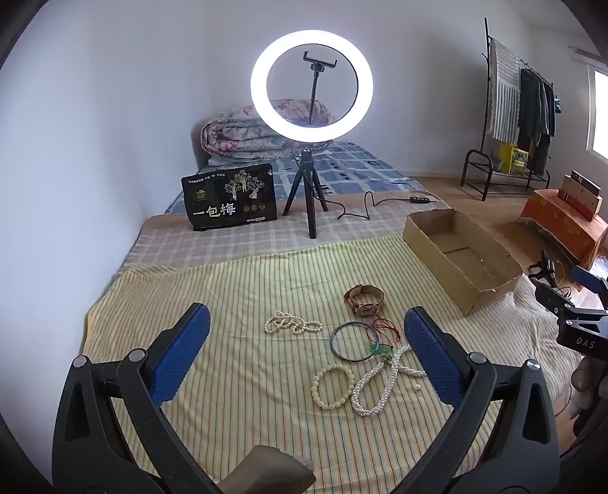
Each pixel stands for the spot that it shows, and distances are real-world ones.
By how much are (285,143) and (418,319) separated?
1238 millimetres

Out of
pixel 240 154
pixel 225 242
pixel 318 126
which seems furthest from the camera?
pixel 240 154

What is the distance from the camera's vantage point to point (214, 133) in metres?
1.052

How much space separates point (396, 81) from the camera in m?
1.431

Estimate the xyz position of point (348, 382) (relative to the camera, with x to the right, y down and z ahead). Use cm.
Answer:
(5.5, 18.2, 25.4)

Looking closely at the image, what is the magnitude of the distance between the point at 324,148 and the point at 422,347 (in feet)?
4.238

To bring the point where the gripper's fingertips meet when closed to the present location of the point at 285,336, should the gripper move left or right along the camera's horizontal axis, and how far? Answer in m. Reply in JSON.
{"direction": "left", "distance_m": 0.028}

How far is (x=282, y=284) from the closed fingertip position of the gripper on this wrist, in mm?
287

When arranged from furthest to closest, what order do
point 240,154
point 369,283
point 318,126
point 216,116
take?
point 240,154, point 216,116, point 318,126, point 369,283

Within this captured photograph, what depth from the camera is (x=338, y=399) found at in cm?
23.8

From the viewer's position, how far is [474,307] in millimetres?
303

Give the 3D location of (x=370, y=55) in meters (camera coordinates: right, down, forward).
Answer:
(0.492, -1.383, 1.305)

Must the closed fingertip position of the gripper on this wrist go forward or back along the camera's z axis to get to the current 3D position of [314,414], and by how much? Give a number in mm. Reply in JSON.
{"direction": "forward", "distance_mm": 91}

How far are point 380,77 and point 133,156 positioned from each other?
1.726 m

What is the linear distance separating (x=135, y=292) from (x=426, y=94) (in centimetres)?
221.2

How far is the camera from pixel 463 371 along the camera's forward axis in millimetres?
55

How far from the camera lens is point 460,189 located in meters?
1.701

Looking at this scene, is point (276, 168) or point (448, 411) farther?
point (276, 168)

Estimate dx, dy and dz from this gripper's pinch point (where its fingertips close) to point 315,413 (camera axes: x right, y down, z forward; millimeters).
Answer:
(13, 172, 92)

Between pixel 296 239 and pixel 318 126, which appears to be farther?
pixel 296 239

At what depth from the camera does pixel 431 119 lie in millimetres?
1625

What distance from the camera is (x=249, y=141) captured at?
112.9 centimetres

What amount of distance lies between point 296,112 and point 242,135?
0.988ft

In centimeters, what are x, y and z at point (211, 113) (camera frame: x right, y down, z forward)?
(-65.3, -88.5, 137.6)

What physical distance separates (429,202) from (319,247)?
443 mm

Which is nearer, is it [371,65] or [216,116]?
[216,116]

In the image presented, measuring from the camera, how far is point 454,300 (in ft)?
1.134
